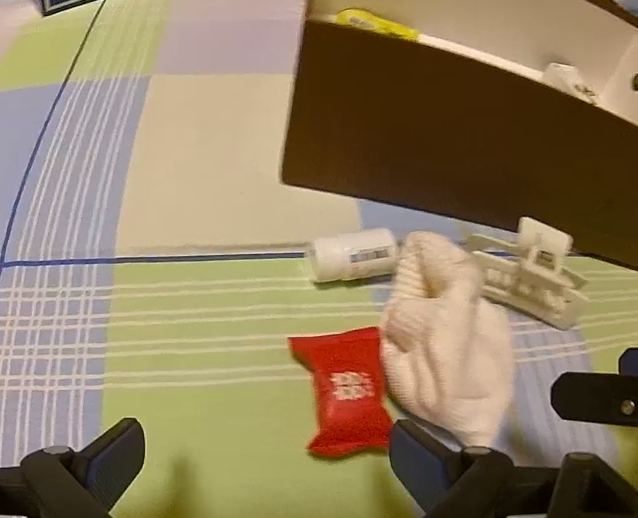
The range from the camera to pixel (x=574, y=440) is 24.2 cm.
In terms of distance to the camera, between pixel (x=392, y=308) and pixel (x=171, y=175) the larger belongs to pixel (x=171, y=175).
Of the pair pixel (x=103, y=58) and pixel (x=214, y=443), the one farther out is pixel (x=103, y=58).
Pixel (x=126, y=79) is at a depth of 33.8 cm.
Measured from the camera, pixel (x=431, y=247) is 24.0 cm away.
